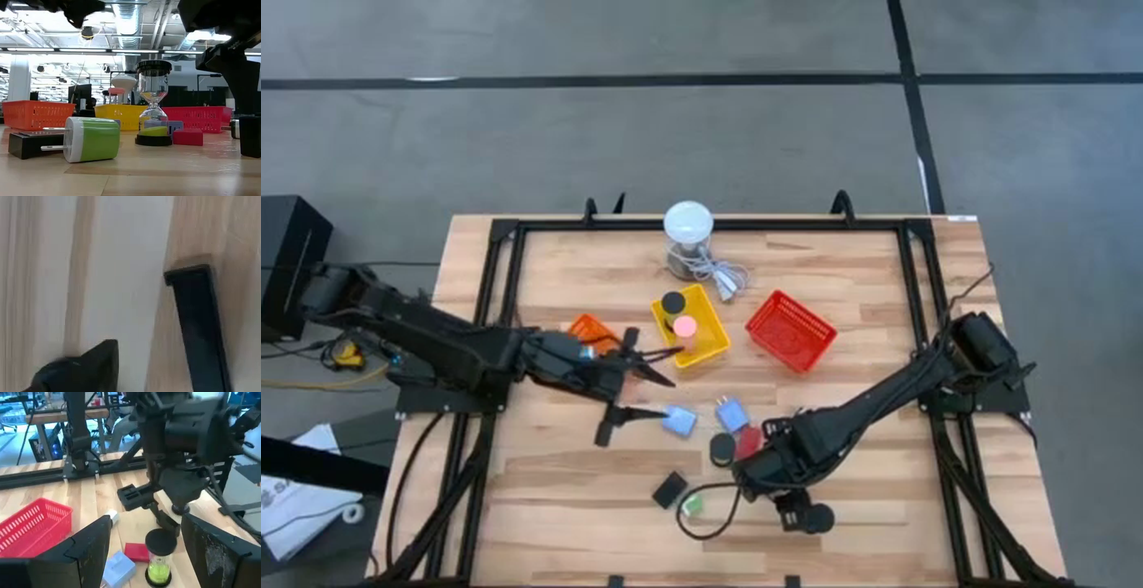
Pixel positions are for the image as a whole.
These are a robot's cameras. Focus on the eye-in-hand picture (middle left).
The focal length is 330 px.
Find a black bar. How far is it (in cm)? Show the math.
Position in the image: (200, 346)
Opposite edges: (185, 351), (222, 344)
Span in pixels = √((222 − 185)² + (351 − 344)²) = 38 px
Physical span ≈ 1.3 cm
Depth = focal length × physical span ÷ span in pixels = 330 × 1.3 ÷ 38 = 11.3 cm
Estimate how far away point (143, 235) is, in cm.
14.3
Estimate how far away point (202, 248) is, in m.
0.14
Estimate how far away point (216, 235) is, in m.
0.14
